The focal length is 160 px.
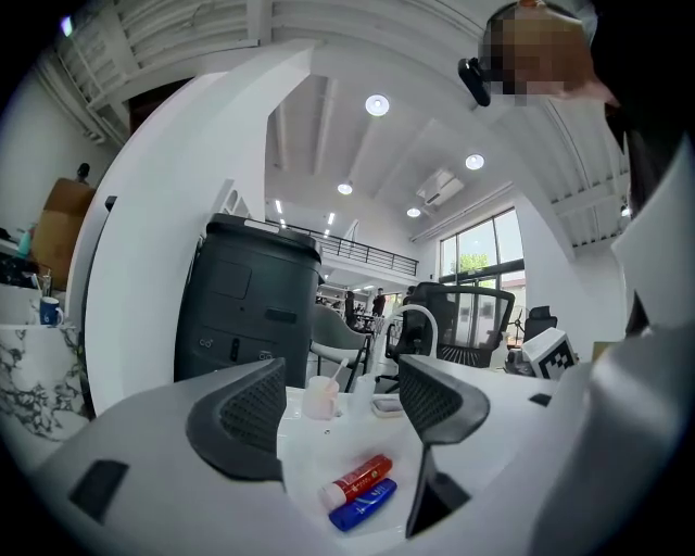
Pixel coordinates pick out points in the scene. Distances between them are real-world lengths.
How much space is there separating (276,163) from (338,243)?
363.5cm

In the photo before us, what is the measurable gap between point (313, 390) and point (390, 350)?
4.417ft

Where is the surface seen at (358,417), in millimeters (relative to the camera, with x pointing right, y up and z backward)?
(42, -384, -377)

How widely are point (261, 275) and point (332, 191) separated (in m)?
5.82

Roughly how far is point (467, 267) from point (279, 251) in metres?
5.80

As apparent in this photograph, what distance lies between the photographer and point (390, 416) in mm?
385

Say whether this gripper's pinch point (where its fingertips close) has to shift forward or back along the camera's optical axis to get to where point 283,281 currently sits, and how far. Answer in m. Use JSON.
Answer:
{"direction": "forward", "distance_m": 0.482}

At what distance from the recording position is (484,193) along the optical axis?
3381 millimetres

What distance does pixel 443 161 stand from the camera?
3.56 metres

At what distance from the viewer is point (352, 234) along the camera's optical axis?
19.845 ft

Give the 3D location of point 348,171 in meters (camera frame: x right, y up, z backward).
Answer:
(0.144, 3.584, -4.847)

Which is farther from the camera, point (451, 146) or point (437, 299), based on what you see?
point (451, 146)

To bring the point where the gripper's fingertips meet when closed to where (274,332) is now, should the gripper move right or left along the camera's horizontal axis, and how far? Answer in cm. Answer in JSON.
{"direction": "left", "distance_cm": 26.0}

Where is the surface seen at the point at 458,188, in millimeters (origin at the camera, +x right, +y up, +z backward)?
(3475, 2758, -3999)

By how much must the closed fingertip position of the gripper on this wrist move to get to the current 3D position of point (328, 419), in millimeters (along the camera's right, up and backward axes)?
(-47, -310, -238)

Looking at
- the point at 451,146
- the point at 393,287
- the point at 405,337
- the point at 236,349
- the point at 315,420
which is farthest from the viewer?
the point at 393,287

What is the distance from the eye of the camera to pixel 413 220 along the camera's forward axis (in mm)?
6295

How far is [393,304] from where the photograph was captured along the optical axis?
5.91 meters

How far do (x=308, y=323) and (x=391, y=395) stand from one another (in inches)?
16.24

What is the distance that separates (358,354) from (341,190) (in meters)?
5.32

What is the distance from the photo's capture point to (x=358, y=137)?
3597mm

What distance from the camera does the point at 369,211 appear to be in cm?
592.2

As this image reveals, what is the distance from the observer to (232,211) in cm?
161.4

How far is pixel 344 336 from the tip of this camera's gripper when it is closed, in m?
1.00

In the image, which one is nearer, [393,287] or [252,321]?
[252,321]

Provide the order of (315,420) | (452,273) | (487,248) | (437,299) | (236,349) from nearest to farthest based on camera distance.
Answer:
1. (315,420)
2. (236,349)
3. (437,299)
4. (487,248)
5. (452,273)
